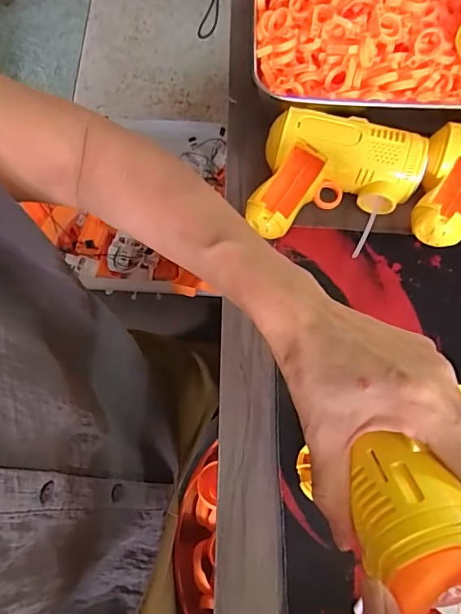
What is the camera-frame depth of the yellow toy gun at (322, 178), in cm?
40.5
